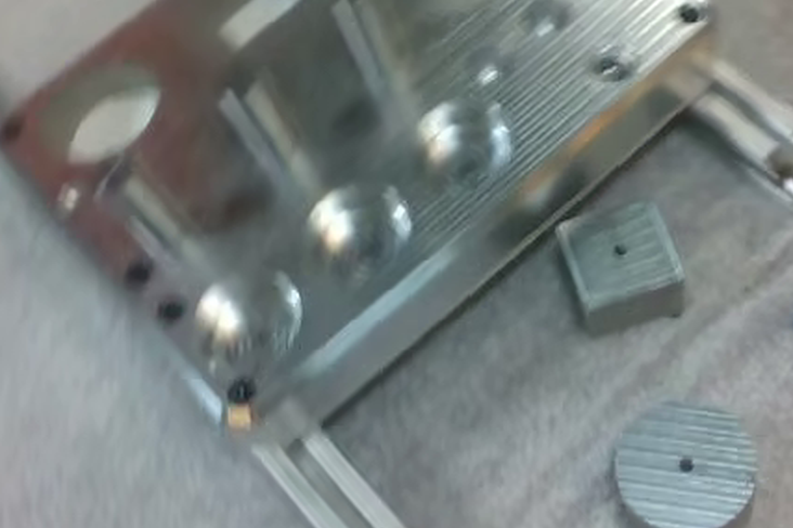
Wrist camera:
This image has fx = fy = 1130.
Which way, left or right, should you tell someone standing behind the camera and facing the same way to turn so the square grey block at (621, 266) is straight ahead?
Right
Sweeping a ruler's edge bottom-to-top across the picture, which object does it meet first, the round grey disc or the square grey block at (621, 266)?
The round grey disc
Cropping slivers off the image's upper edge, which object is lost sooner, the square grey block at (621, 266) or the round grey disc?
The square grey block
